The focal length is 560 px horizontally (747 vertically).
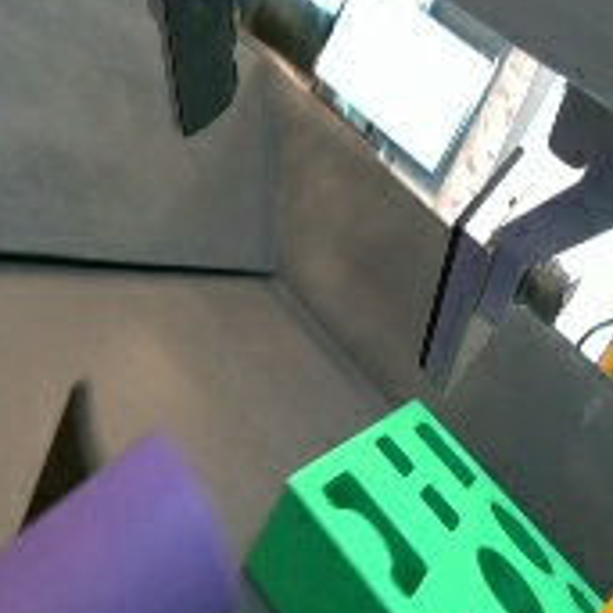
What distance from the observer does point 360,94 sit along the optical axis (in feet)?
7.251

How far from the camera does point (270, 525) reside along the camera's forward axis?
29.5 centimetres

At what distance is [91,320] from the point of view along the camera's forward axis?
1.228 ft

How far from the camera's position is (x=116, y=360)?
0.363 metres

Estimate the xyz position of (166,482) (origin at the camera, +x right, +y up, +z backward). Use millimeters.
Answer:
(-38, -36, -150)

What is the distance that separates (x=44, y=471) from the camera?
0.208 m

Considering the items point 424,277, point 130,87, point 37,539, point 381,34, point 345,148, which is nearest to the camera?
point 37,539

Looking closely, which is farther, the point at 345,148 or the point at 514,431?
the point at 345,148

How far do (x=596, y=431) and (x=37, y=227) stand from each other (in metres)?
0.488

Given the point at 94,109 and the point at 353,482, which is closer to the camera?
the point at 353,482

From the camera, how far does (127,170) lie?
460 millimetres

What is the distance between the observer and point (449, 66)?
2054 mm

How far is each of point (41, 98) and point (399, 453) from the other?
0.319 meters

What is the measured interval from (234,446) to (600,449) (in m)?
0.345

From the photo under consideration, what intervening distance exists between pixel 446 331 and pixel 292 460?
0.293 meters

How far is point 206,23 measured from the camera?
149 millimetres

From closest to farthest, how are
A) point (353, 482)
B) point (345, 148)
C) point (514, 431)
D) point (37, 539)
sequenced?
point (37, 539) → point (353, 482) → point (514, 431) → point (345, 148)

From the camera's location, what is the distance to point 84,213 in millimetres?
416

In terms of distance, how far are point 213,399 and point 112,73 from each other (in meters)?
0.225

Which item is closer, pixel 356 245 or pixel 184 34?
pixel 184 34

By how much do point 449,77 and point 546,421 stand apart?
5.576 feet

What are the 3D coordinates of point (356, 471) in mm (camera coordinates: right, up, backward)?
(30, -75, -338)

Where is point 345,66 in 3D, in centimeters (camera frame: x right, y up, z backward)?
(15.5, 71.7, -224.6)
